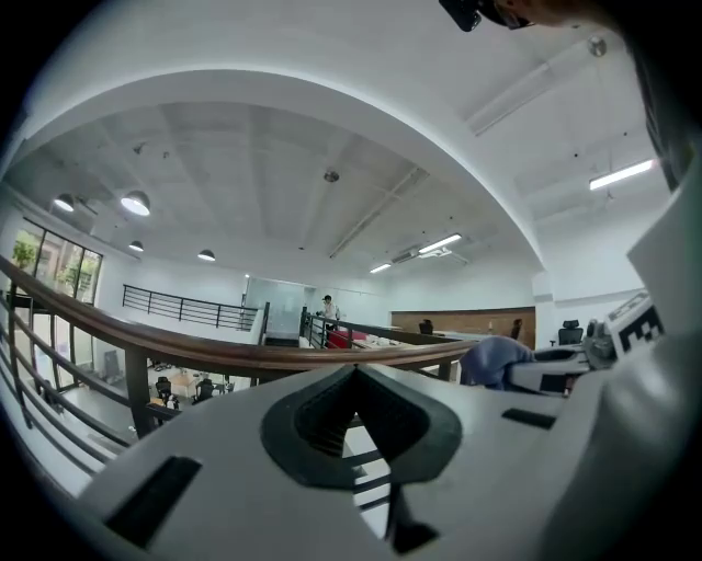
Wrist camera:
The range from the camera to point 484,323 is 374 cm.
